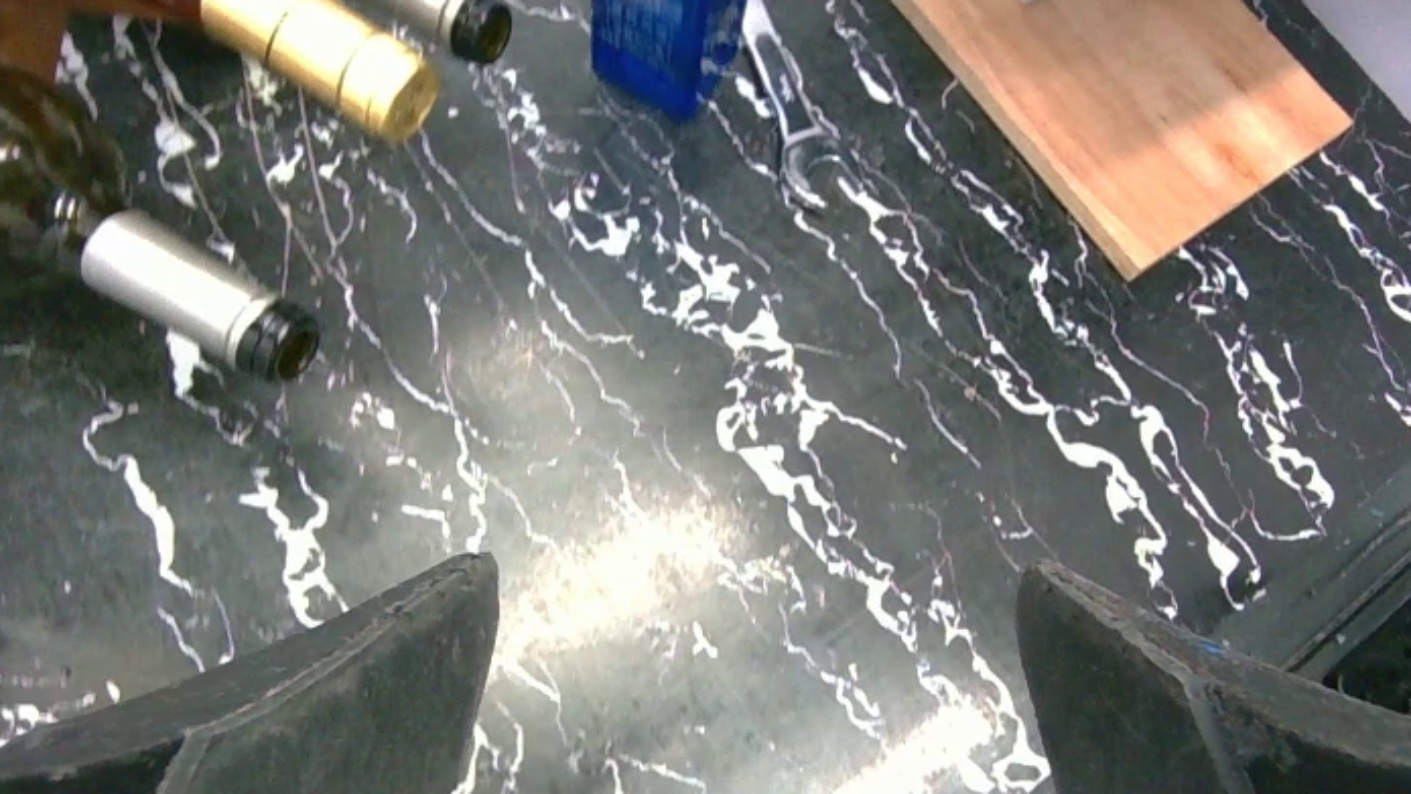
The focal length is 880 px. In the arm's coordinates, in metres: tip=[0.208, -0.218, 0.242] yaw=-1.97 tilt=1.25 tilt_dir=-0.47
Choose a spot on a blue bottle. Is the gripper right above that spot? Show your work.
Blue bottle: at (666, 17)
Spot straight below the gripper: (633, 710)
Offset right in the picture ≈ -0.009 m (measured in the arm's xy plane; from this camera angle, the point appears right of the landing spot)
Offset up in the picture ≈ 0.307 m
Picture right, in the arm's axes = (cos(yaw), sin(yaw)) = (cos(-1.97), sin(-1.97)) = (-0.389, -0.921)
Picture up, in the arm's axes = (-sin(yaw), cos(yaw)) = (0.921, -0.389)
Move = offset right · picture right + offset up · picture up = -0.009 · (-0.389, -0.921) + 0.307 · (0.921, -0.389) = (0.286, -0.111) m
New position = tip + move = (0.208, -0.218) + (0.286, -0.111) = (0.494, -0.329) m
Distance to move = √(0.286² + (-0.111)²) = 0.307 m
Lined up (within 0.02 m)? 0.307 ≥ 0.02, so no
